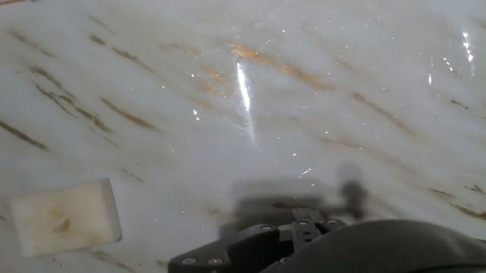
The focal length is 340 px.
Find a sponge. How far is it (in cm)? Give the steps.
Position in the image: (66, 221)
Edges: (59, 190), (72, 250)
Size in the image = sqrt((72 - 59)**2 + (250 - 190)**2) = 61 px
True size ~ 6.5 cm
Distance = focal length * true size / size in the image = 340 * 6.5 / 61 = 36.2 cm
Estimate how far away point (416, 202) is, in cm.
39.9
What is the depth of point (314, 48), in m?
0.40
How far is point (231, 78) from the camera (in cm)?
39.6
